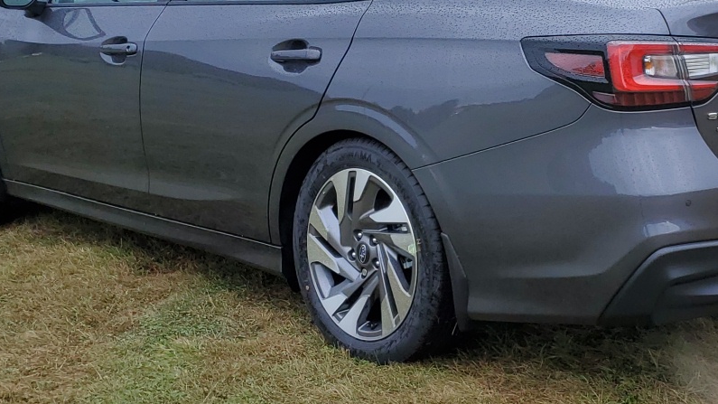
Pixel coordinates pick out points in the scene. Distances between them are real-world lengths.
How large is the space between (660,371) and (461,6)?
122 centimetres

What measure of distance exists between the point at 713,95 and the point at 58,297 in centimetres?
257

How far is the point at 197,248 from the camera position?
4.69 meters

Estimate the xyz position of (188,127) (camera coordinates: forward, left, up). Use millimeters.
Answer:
(4286, 566, 253)

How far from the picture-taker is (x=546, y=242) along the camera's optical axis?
319 cm

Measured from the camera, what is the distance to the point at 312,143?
12.7 feet

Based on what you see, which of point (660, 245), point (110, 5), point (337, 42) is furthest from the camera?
point (110, 5)

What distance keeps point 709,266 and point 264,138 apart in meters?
1.53

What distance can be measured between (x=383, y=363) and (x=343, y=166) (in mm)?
595

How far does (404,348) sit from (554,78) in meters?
0.98

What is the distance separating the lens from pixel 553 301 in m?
3.24

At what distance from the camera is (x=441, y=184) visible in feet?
11.1

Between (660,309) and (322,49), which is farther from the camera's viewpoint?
(322,49)

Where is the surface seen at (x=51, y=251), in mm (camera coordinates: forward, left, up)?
(5271, 1229, -194)

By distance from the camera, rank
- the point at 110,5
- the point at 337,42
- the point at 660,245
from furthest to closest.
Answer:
the point at 110,5
the point at 337,42
the point at 660,245

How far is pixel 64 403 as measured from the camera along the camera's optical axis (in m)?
3.58

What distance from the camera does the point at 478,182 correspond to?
3.30 m

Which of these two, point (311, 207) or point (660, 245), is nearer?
point (660, 245)

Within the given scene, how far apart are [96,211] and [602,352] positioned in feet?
6.96

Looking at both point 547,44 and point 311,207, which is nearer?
point 547,44

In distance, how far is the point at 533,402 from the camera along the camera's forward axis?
341 cm

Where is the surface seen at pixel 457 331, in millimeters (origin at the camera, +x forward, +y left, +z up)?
(3595, -287, -372)

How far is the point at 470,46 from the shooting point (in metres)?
3.34
